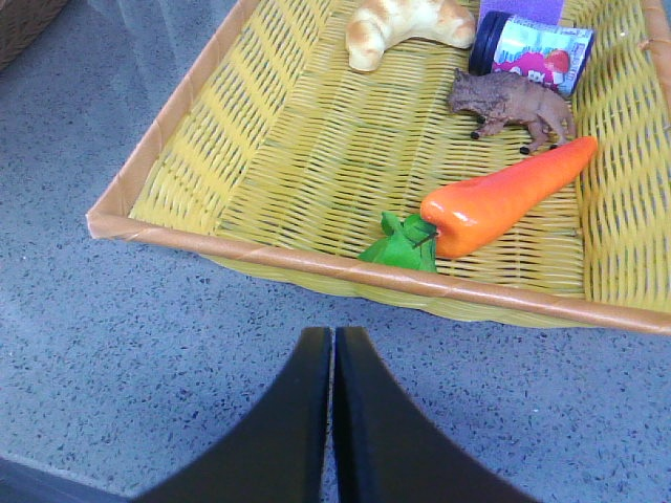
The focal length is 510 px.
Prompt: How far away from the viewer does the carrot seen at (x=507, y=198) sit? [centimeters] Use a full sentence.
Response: The camera sees the carrot seen at (x=507, y=198) at a depth of 29.5 cm.

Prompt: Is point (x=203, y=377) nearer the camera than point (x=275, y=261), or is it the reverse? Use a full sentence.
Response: Looking at point (x=203, y=377) and point (x=275, y=261), what sits nearer the lens is point (x=275, y=261).

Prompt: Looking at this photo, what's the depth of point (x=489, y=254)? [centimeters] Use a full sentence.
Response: The camera depth at point (x=489, y=254) is 30.2 cm.

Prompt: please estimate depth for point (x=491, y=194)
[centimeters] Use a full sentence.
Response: By my estimate, point (x=491, y=194) is 29.3 cm from the camera.

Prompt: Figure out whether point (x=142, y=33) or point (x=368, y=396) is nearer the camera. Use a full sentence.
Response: In this photo, of point (x=368, y=396) and point (x=142, y=33), the one closer to the camera is point (x=368, y=396).

